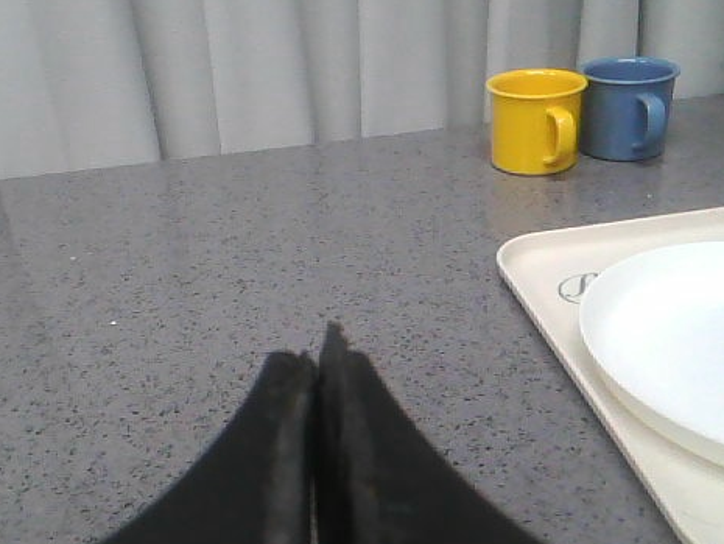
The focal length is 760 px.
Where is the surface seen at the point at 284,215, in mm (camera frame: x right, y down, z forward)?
(-61, -44, 589)

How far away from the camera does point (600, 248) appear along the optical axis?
1.656 ft

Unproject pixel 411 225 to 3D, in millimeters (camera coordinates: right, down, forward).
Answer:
(36, -34, 560)

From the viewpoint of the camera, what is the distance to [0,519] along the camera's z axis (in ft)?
1.076

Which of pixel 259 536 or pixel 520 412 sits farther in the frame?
pixel 520 412

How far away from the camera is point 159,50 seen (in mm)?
670

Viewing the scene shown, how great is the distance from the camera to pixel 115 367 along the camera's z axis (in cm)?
42.1

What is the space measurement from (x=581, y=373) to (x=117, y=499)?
22.9 cm

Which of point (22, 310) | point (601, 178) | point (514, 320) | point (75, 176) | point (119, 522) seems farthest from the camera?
point (75, 176)

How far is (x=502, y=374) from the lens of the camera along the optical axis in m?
0.399

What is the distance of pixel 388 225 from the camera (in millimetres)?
562

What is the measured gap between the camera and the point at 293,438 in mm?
92

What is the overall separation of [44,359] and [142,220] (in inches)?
7.32

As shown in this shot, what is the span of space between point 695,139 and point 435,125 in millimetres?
228

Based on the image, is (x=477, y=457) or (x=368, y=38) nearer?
(x=477, y=457)

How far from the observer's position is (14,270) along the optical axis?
0.532 meters

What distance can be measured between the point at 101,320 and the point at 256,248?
12.2 centimetres

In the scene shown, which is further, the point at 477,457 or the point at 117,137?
the point at 117,137

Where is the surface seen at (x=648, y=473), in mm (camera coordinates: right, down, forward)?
(115, 80, 320)

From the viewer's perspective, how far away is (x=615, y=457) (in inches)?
13.57

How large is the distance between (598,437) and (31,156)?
55.1cm

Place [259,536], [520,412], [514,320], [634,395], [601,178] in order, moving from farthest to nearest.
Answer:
1. [601,178]
2. [514,320]
3. [520,412]
4. [634,395]
5. [259,536]

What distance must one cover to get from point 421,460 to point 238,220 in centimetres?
51.2
